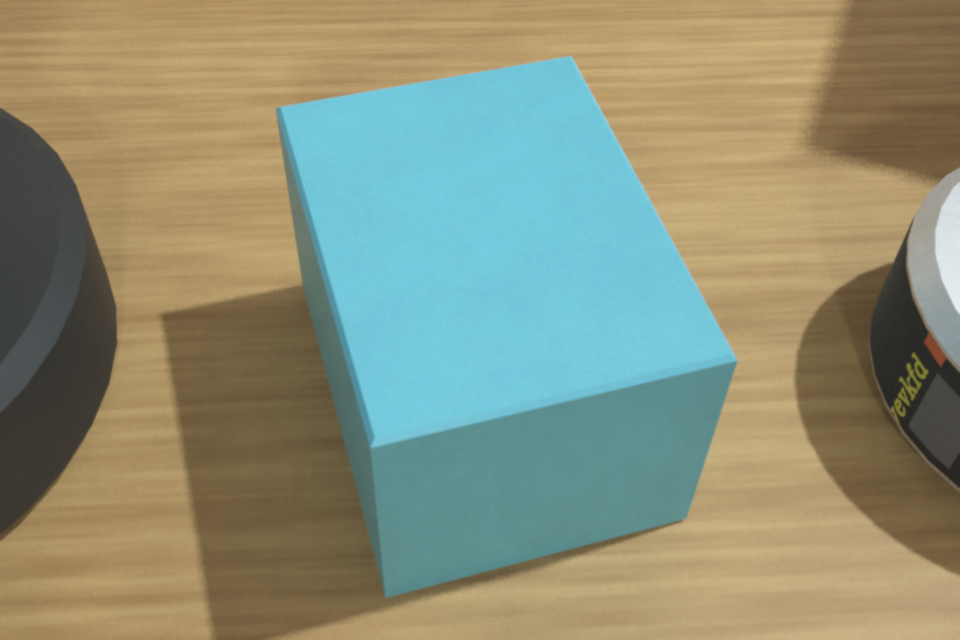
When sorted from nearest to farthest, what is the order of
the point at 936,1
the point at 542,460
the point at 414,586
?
the point at 542,460 < the point at 414,586 < the point at 936,1

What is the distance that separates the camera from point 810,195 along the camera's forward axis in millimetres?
280

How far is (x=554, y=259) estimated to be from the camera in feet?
0.637

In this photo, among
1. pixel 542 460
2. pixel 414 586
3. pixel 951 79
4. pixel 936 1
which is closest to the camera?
pixel 542 460

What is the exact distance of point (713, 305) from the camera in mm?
258

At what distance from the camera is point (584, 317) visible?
0.612 feet

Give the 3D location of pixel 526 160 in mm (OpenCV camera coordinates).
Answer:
(9, -29, 209)

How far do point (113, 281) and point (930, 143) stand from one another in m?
0.204

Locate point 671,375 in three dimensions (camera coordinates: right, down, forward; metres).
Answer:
(0.030, 0.009, 0.180)

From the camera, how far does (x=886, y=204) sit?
0.279 metres

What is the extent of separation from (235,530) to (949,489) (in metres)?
0.141

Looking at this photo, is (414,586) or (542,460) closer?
(542,460)

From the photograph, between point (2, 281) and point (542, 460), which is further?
point (2, 281)

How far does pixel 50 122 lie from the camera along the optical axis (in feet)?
0.956

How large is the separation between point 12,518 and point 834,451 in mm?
161

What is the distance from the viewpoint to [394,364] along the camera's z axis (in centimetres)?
18.0

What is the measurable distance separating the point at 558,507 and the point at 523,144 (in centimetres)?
6.7

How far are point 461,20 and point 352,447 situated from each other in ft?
0.510

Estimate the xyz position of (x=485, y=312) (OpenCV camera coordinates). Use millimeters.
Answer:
(1, -1, 187)

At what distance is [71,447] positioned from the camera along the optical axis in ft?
0.733

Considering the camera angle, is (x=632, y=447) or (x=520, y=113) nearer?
(x=632, y=447)

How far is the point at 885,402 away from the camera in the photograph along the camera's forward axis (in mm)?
236

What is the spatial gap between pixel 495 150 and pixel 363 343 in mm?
50
